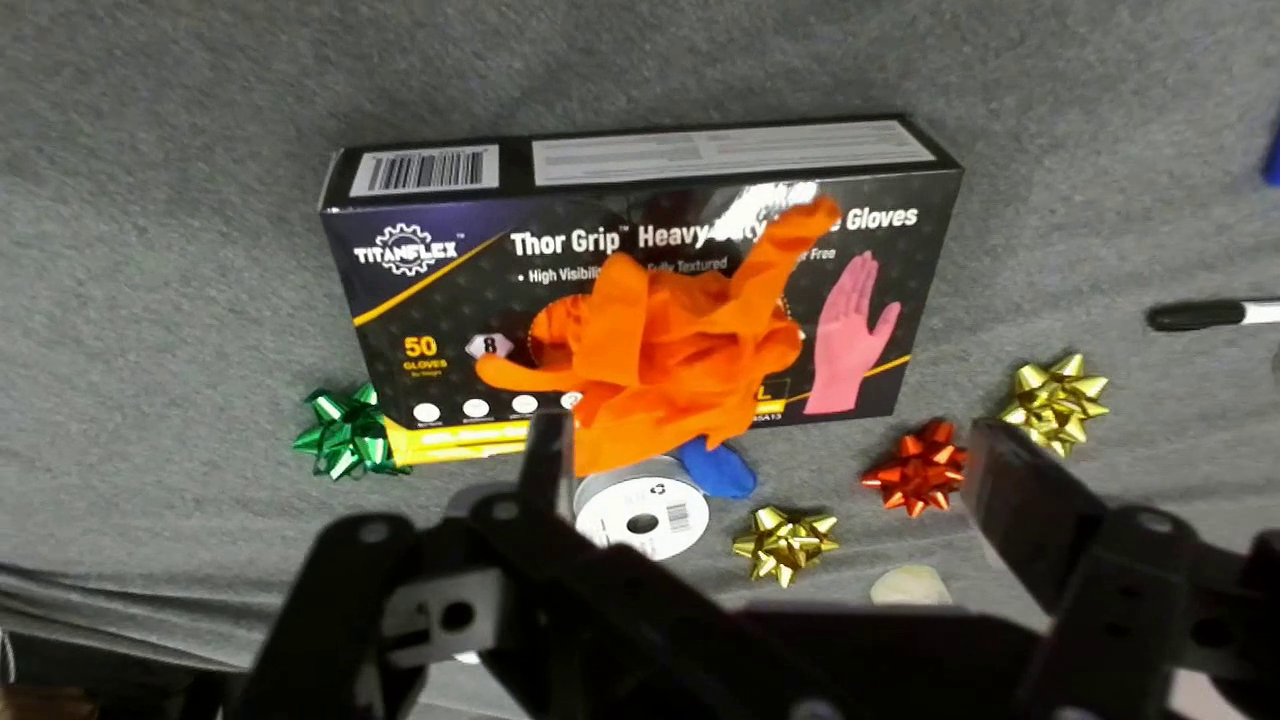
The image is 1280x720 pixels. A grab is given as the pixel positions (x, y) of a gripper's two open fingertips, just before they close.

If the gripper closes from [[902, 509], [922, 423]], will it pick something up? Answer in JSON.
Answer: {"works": true}

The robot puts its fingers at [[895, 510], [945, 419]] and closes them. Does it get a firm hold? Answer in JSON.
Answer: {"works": true}

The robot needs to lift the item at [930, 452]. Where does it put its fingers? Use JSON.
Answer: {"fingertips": [[856, 502], [971, 448]]}

